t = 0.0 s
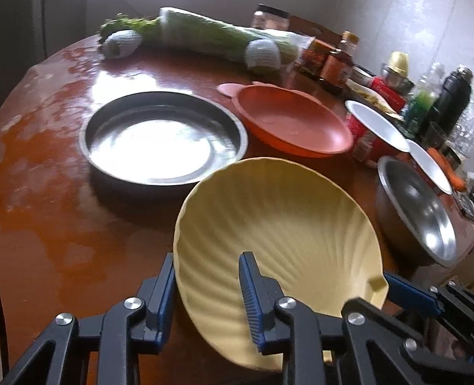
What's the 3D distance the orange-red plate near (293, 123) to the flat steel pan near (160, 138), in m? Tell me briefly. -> Just about 0.170 m.
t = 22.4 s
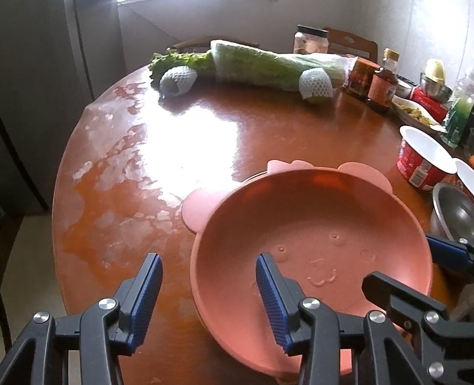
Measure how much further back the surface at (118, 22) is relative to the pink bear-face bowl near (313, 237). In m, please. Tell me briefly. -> Something like 0.740 m.
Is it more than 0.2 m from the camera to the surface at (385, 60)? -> yes
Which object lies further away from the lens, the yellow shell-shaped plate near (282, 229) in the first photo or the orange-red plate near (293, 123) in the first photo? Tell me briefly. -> The orange-red plate is the farther one.
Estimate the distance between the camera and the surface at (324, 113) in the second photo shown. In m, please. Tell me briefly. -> That's 0.379 m.
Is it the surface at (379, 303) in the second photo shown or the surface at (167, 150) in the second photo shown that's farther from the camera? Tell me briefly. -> Farther: the surface at (167, 150) in the second photo shown
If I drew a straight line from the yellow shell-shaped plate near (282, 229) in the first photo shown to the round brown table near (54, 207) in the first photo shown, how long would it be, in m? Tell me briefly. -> approx 0.164 m
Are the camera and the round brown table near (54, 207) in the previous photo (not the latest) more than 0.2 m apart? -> no
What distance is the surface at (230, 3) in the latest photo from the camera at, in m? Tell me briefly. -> Maybe 1.013 m.
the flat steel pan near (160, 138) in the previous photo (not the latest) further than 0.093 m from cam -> yes
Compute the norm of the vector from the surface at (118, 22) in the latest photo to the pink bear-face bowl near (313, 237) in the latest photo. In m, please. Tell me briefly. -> Around 1.401 m.
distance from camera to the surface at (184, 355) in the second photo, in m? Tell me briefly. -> Maybe 0.119 m.
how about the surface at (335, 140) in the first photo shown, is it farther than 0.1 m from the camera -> yes
